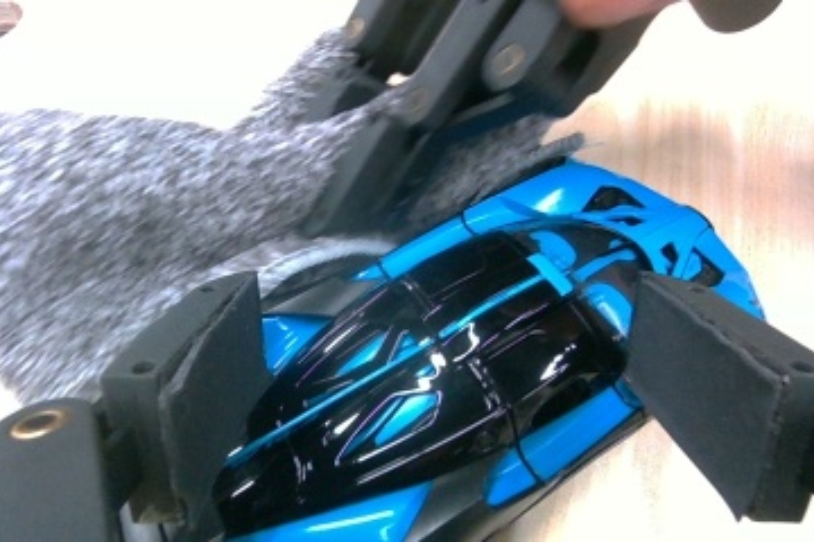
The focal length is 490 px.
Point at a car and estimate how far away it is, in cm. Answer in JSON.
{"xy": [446, 398], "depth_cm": 9.3}
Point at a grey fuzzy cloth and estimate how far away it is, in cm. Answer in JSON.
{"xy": [89, 213], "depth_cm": 10.6}
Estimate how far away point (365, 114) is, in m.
0.114
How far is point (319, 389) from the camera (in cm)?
9.4
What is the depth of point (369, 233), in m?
0.124
